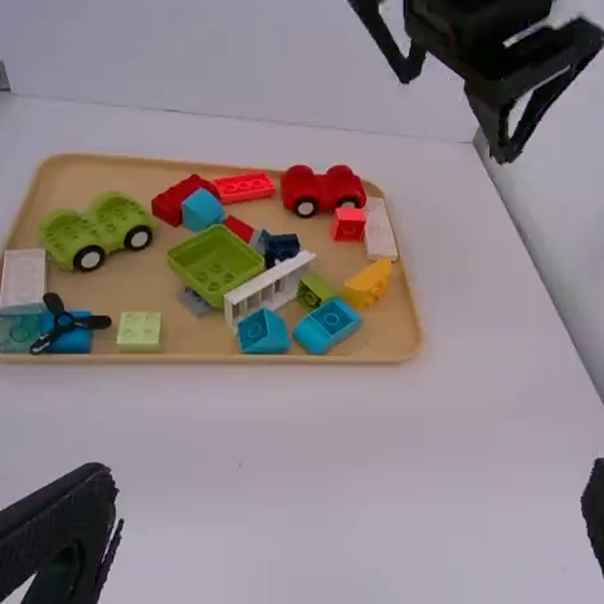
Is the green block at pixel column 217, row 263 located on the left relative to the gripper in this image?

Yes

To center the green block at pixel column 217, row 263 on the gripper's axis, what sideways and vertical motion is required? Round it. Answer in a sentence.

To line the gripper up with the green block at pixel column 217, row 263 in its own frame, it should move 0.12 m left and 0.09 m down.

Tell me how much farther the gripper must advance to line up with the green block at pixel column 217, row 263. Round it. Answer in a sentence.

In the pointing direction, the distance still to close between the jaws and the green block at pixel column 217, row 263 is 0.35 m.

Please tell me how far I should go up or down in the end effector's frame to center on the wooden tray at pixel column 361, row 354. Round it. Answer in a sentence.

The gripper's vertical error to the wooden tray at pixel column 361, row 354, expressed in its own frame, is 0.16 m down.

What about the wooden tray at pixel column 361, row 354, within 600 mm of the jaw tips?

Yes

